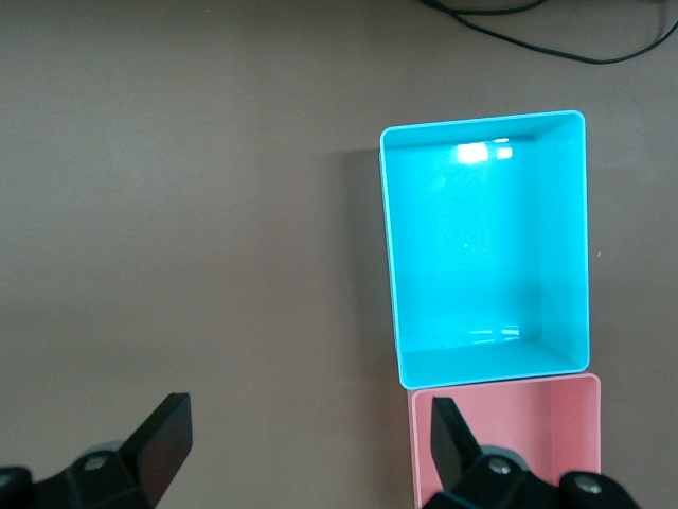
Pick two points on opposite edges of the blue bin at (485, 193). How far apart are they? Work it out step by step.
True span ~ 25.1 cm
Opposite edges: (389, 258), (586, 242)
Span in pixels = sqrt((586 - 389)**2 + (258 - 242)**2) = 198 px
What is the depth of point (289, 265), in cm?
59.5
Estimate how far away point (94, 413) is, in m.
0.613
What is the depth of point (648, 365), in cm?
61.9
